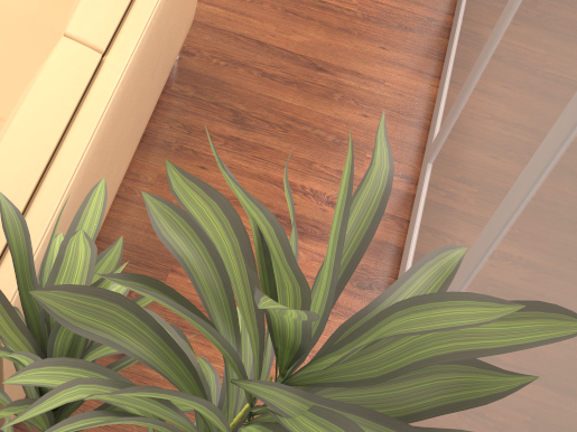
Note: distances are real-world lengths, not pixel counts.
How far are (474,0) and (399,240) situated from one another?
3.40ft

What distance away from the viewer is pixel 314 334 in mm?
1122

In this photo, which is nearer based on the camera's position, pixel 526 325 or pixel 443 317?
pixel 443 317

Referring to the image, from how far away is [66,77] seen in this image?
8.48ft

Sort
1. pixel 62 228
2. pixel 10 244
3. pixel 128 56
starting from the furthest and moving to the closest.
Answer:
pixel 128 56, pixel 62 228, pixel 10 244

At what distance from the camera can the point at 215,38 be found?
13.0 ft

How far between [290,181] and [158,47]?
2.61 feet

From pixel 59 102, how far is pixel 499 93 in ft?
4.02

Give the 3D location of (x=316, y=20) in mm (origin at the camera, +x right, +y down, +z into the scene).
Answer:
(112, -808, 4163)

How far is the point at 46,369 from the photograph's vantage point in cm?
133

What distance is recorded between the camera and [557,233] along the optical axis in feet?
6.21

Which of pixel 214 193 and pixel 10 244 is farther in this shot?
pixel 10 244

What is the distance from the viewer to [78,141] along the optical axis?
251 centimetres

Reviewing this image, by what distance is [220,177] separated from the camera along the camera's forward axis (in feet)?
11.7

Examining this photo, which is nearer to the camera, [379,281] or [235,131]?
[379,281]

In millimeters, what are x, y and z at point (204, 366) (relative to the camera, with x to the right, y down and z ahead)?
(-125, 223, 1455)

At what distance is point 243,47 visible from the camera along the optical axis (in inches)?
157

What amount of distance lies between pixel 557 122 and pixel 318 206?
153 cm

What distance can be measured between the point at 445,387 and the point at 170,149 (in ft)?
8.47

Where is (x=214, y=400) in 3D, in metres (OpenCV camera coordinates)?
(-0.11, 0.27, 1.42)

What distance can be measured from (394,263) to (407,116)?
27.9 inches

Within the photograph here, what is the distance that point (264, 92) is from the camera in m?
3.86

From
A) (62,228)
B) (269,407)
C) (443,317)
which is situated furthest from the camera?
(62,228)
